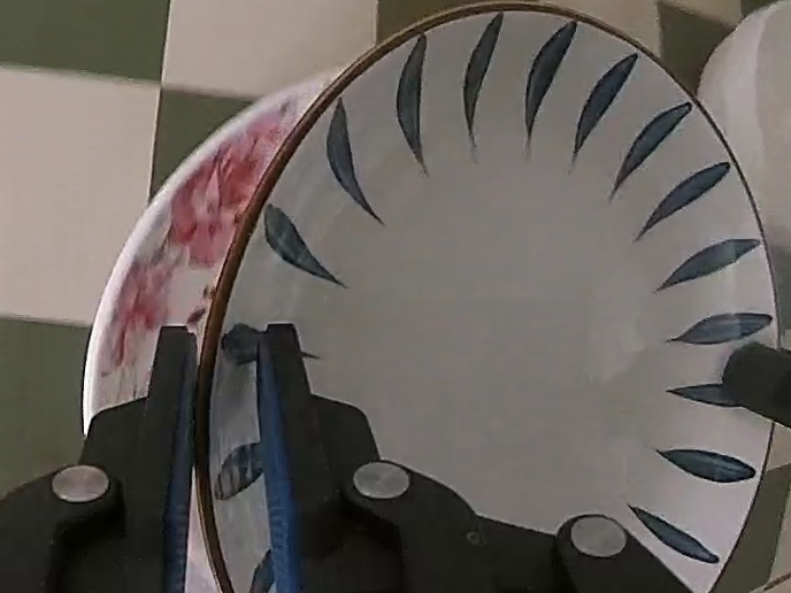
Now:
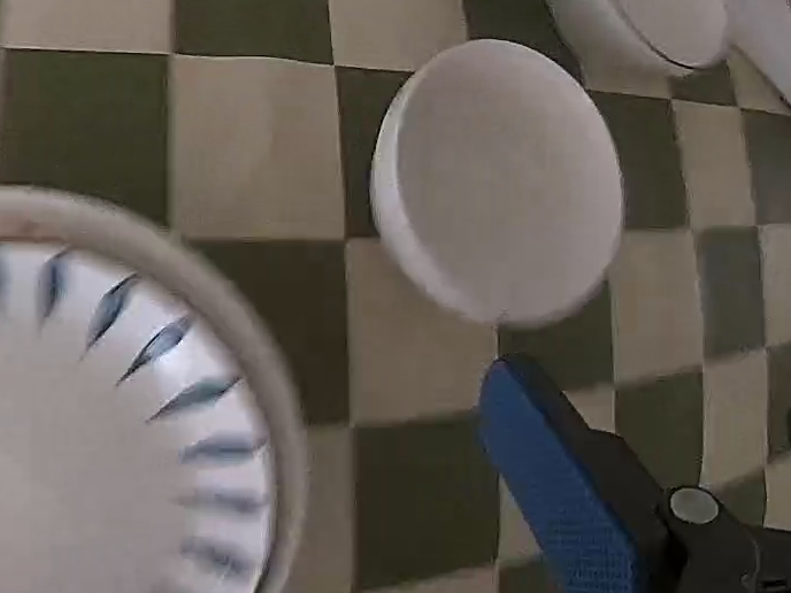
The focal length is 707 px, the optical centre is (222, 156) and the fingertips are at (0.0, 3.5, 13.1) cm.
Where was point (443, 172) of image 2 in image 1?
[774, 116]
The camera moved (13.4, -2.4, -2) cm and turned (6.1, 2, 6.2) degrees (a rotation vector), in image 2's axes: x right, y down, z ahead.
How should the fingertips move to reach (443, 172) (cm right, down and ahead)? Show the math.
In image 1: (774, 116)
Lens distortion: too large to triangulate
Depth ≈ 28.0 cm
Right of the camera ≈ 9.1 cm
Down from the camera ≈ 0.7 cm
Offset = (right, down, depth) − fingertips = (9.1, 0.7, 28.0) − (0.0, 3.5, 13.1) = (9.1, -2.8, 14.9) cm
Between the fingers? no
